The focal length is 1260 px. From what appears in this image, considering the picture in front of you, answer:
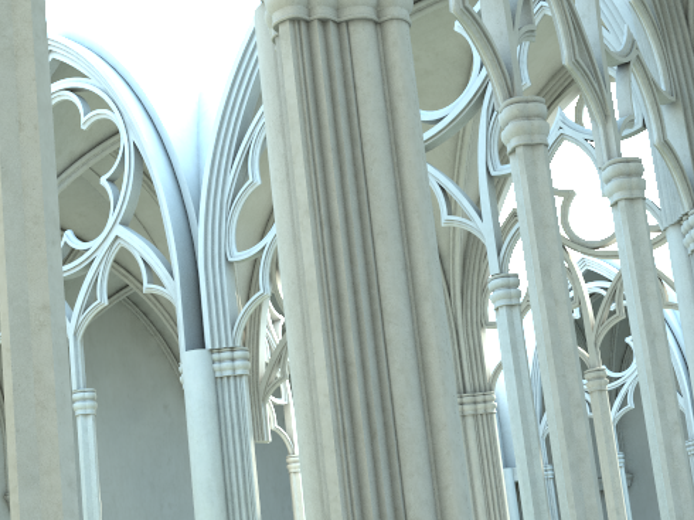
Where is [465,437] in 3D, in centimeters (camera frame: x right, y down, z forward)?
(138, 207, 1459)

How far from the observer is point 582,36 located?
7.49m

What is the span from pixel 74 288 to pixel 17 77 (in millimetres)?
16670

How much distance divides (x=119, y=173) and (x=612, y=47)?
5105 mm

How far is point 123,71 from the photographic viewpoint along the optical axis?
493 inches

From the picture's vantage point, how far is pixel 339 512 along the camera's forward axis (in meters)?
4.25

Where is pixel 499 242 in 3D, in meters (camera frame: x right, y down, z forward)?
(1.16, -0.13, 9.71)

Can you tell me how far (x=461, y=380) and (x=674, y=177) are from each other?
6.62m

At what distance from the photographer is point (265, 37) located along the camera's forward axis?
5090 mm

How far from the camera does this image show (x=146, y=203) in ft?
53.9

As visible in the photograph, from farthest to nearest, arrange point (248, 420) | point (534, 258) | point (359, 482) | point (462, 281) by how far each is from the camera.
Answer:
point (462, 281), point (248, 420), point (534, 258), point (359, 482)

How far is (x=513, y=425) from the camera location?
940 centimetres

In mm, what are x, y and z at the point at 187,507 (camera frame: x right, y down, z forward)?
(-2864, 4449, 22238)

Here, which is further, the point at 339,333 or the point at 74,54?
the point at 74,54

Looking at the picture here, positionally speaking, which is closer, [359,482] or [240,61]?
[359,482]

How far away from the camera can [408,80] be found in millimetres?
4800

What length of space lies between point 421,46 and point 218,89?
2.31 meters

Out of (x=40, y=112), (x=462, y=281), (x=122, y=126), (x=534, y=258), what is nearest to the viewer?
(x=40, y=112)

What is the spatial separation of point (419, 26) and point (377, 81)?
9108 millimetres

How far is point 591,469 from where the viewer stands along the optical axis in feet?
19.3

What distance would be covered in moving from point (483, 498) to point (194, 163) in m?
5.28

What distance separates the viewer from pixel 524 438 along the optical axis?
927cm

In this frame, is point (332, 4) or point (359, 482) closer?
point (359, 482)
